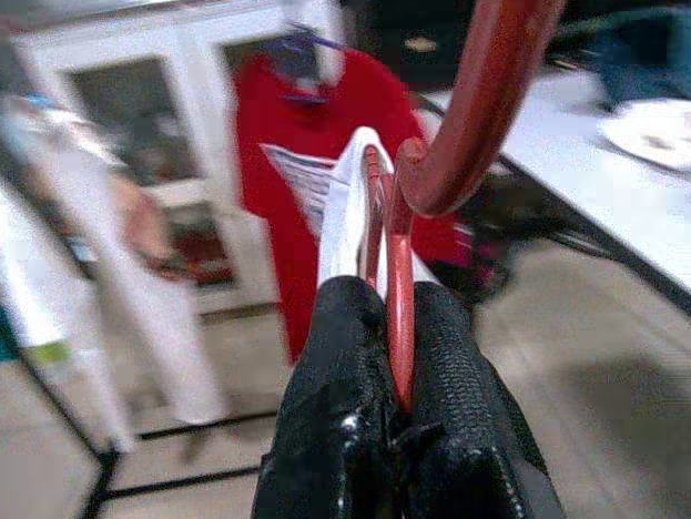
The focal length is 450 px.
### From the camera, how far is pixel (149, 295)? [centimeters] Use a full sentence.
Pixel (149, 295) lies at roughly 76 cm from the camera.

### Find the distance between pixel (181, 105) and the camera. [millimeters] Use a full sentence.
In this image, the depth of pixel (181, 105) is roughly 1168 mm.

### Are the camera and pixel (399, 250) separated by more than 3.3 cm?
yes

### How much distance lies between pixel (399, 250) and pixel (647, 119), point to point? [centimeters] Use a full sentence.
The direct distance between pixel (399, 250) and pixel (647, 119) works out to 49 cm.

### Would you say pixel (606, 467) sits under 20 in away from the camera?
no

